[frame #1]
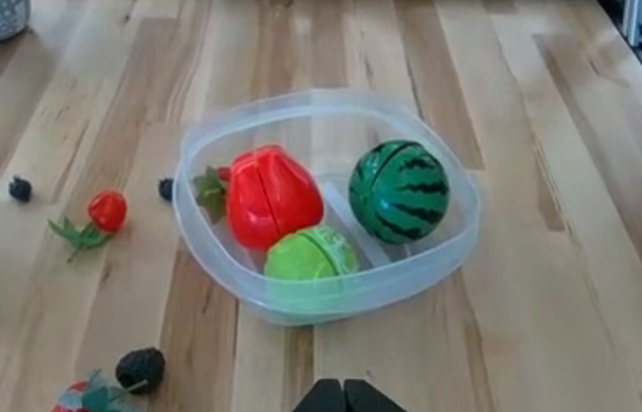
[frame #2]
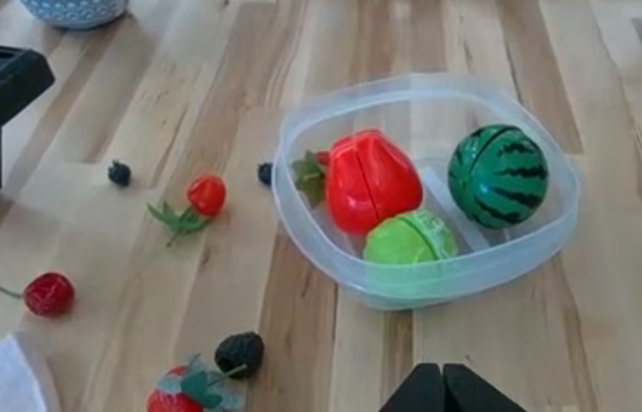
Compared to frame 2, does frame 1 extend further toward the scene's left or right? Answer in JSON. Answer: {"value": "right"}
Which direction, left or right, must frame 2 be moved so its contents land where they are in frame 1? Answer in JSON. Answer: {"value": "left"}
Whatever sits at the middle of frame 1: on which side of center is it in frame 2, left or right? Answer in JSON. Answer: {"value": "right"}
